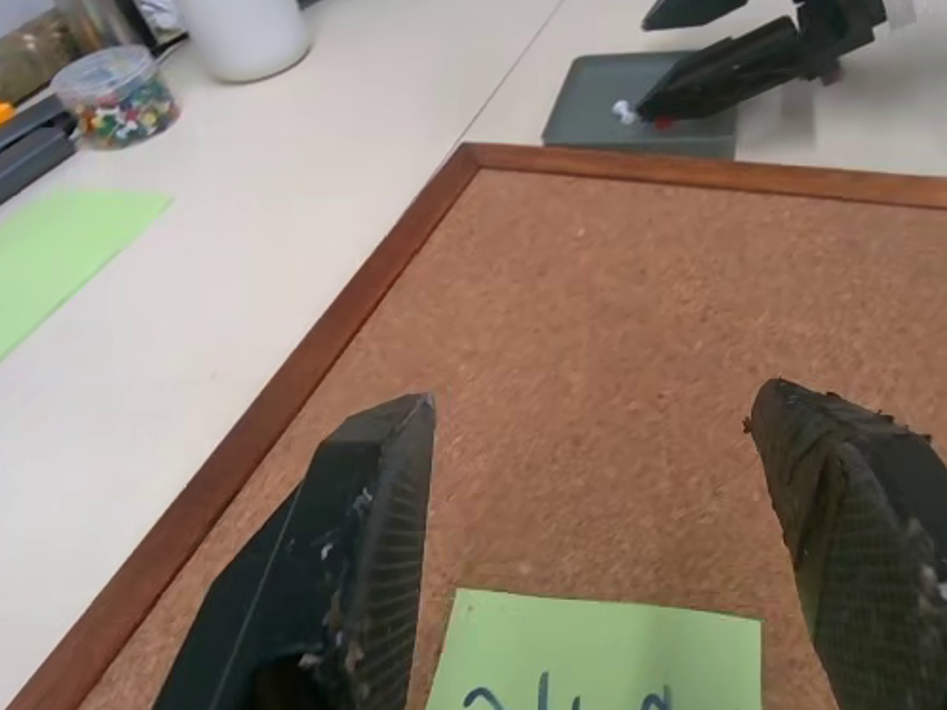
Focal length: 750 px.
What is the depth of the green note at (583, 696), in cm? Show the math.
True size ≈ 7.6 cm
Endpoints: (428, 696), (761, 696)
Size in the image = 761 - 428 = 333 px
Depth = focal length × true size / size in the image = 750 × 7.6 / 333 = 17.1 cm
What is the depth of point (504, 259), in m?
0.291
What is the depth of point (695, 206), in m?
0.294
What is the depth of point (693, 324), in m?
0.248
